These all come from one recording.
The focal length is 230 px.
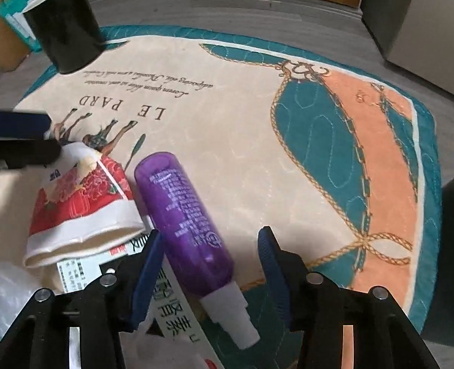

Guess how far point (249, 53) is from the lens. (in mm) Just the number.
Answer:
214
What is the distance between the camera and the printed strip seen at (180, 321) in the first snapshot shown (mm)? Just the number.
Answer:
104
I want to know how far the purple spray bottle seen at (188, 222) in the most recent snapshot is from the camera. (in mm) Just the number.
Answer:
122
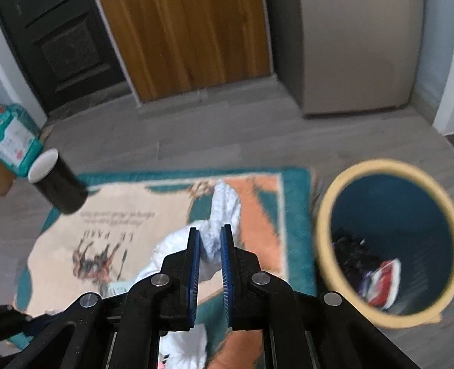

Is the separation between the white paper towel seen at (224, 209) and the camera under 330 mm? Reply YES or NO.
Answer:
YES.
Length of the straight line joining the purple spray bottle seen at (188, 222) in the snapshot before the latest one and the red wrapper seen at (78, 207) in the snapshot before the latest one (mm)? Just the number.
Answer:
67
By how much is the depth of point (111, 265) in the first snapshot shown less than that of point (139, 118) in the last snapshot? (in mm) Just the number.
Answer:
911
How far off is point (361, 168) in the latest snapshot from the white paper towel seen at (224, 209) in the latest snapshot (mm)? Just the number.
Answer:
282
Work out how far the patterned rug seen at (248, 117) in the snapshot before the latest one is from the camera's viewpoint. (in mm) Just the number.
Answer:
184
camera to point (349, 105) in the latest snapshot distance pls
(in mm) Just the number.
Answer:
771
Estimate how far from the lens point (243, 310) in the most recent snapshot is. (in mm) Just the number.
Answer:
67
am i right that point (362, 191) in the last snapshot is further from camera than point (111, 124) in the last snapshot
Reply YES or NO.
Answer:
NO.
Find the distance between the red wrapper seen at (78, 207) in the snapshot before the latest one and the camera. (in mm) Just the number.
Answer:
116
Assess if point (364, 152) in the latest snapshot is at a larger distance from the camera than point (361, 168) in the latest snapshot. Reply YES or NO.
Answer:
YES.
